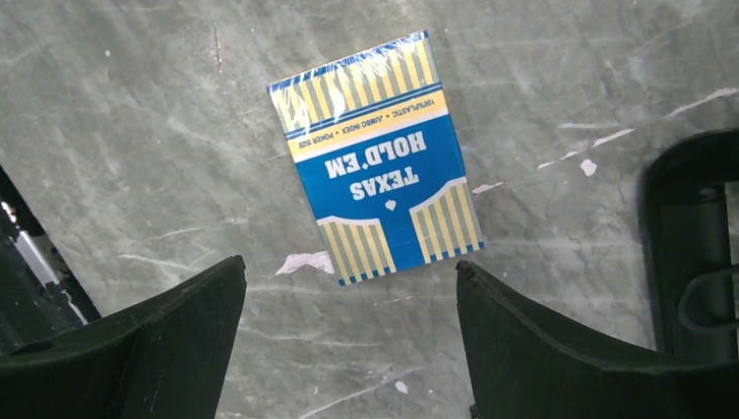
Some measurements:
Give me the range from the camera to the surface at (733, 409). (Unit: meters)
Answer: 0.041 meters.
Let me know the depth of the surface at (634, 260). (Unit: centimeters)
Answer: 20.3 centimeters.
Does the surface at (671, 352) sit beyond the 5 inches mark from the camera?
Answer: Yes.
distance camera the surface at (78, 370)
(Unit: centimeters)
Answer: 6.5 centimeters.
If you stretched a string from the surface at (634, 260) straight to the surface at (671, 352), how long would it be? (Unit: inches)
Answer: 1.7 inches.
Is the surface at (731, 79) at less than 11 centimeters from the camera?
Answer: No.
